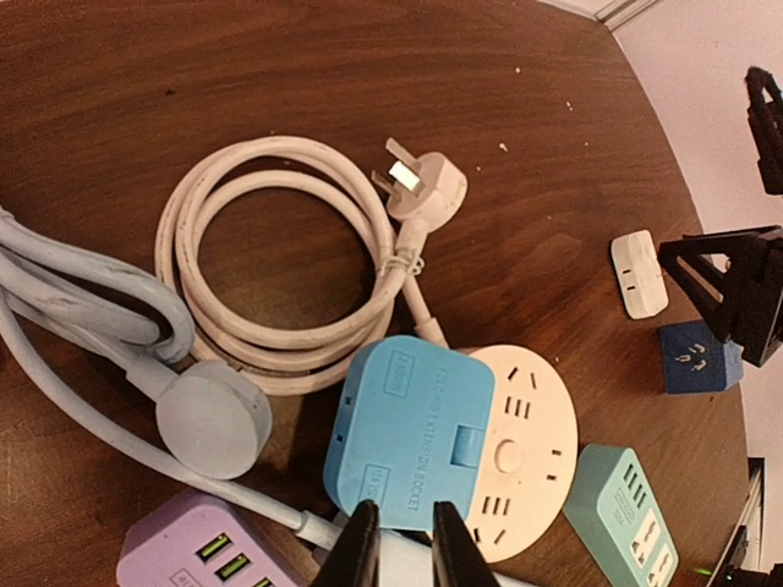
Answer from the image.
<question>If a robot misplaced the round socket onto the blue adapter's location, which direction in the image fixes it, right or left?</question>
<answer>right</answer>
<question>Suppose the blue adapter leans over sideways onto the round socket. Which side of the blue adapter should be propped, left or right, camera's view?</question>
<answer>right</answer>
